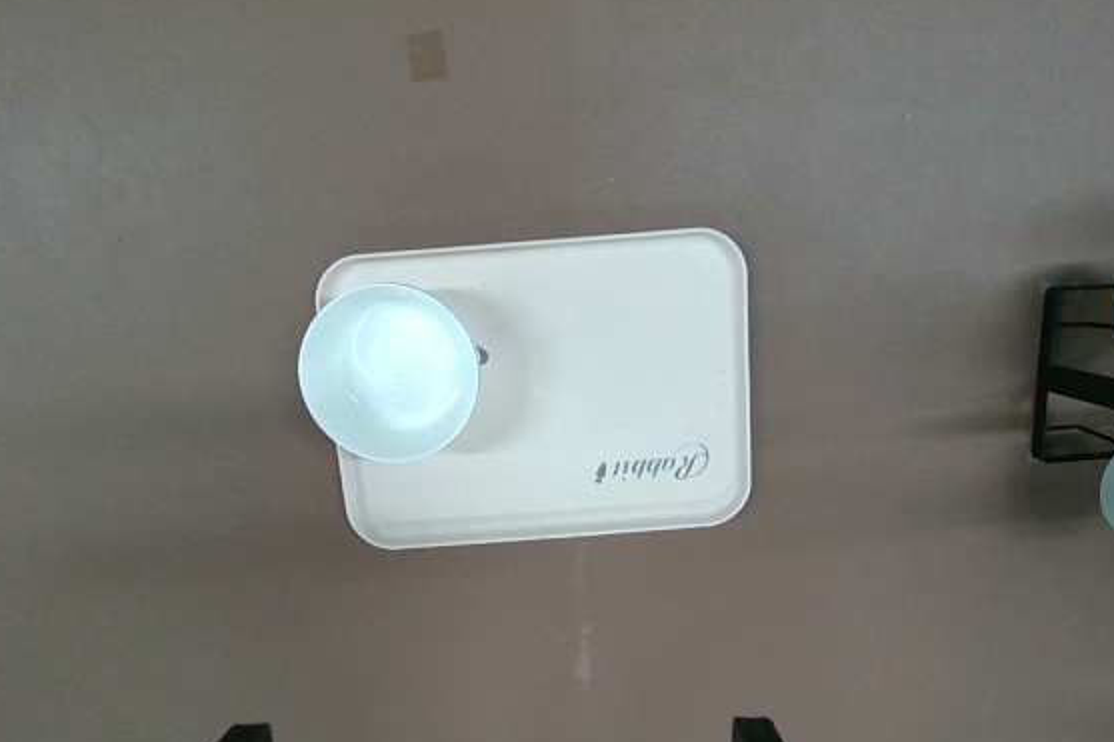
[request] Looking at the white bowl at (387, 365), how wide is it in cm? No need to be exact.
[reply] 12
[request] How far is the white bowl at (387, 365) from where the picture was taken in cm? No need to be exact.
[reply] 55
